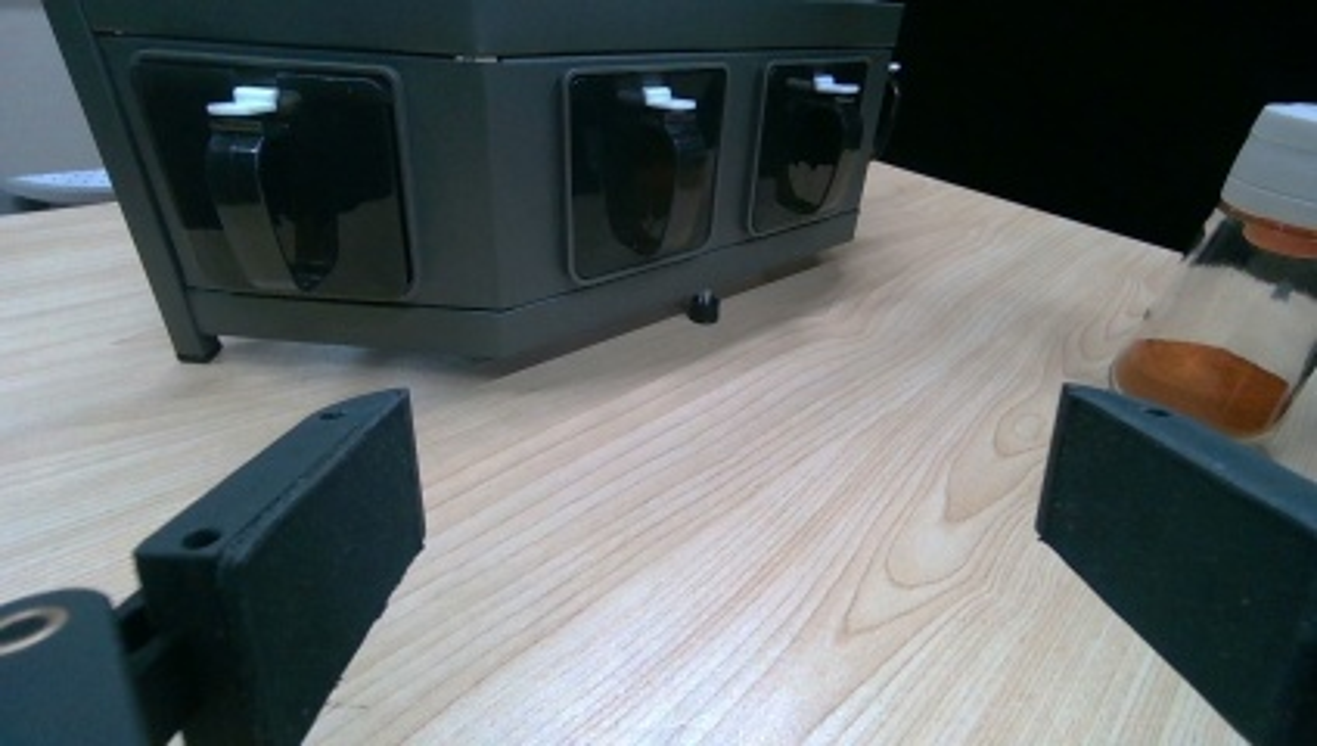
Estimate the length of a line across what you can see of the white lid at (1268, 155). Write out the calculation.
Physical span ≈ 3.9 cm
Edges: (1268, 107), (1268, 216)
Apparent span = 216 - 107 = 109 px
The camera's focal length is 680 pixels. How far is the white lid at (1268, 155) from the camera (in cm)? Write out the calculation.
Depth = focal length × physical span / apparent span = 680 × 3.9 / 109 = 24.3 cm
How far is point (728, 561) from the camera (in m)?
0.226
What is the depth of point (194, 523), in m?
0.063
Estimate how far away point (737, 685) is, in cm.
18.6
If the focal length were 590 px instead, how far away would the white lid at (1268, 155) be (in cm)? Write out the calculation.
Depth = focal length × physical span / apparent span = 590 × 3.9 / 109 = 21.1 cm
